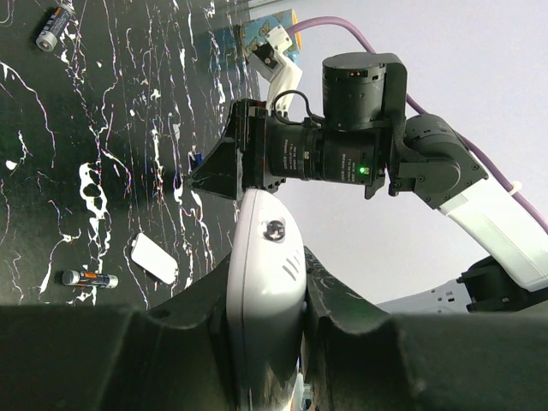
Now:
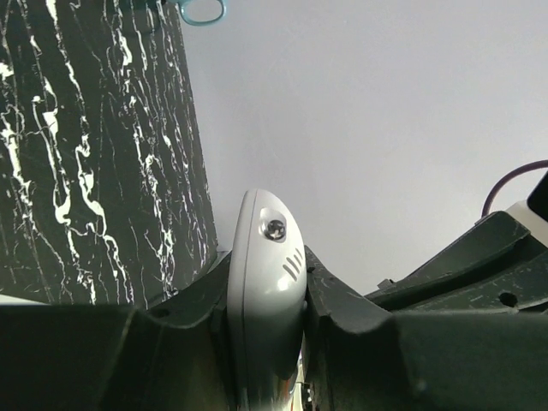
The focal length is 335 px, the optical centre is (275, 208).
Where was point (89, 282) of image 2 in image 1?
[189, 252]
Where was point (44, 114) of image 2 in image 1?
[173, 125]
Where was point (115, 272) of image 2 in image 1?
[206, 253]
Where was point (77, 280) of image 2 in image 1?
[182, 247]
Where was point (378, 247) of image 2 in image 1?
[438, 279]
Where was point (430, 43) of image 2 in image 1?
[480, 84]
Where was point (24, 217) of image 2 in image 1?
[158, 188]
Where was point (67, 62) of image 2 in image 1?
[187, 95]
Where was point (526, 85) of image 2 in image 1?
out of view
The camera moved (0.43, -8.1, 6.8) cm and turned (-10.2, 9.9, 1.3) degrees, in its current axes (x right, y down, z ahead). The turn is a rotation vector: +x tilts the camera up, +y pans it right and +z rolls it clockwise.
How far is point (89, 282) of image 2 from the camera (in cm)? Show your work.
Same point in image 1: (189, 252)
Lens distortion: small
Corrected for the turn = (189, 252) rotated by (10.2, -9.9, -1.3) degrees = (125, 196)
Disparity in y = 196 - 282 = -86 px
Pixels from centre = 196 - 208 = -12 px
Depth = (focal length * move down - pixels from centre * move ahead) / disparity = (335 * (-8.1) - (-12) * 6.8) / (-86) = (-2713.5 - (-81.6)) / (-86) = -2631.9 / (-86) = 30.6 cm
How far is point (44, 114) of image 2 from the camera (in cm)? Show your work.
Same point in image 1: (173, 125)
Lens distortion: small
Corrected for the turn = (173, 125) rotated by (10.2, -9.9, -1.3) degrees = (93, 52)
Disparity in y = 52 - 114 = -62 px
Pixels from centre = 52 - 208 = -156 px
Depth = (focal length * move down - pixels from centre * move ahead) / disparity = (335 * (-8.1) - (-156) * 6.8) / (-62) = (-2713.5 - (-1060.8)) / (-62) = -1652.7 / (-62) = 26.7 cm
